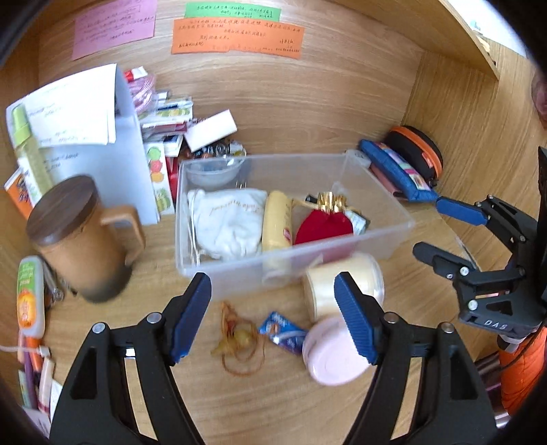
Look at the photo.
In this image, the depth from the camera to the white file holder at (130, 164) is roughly 20 cm.
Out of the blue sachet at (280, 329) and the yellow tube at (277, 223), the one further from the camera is the yellow tube.
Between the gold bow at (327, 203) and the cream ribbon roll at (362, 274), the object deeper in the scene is the gold bow.
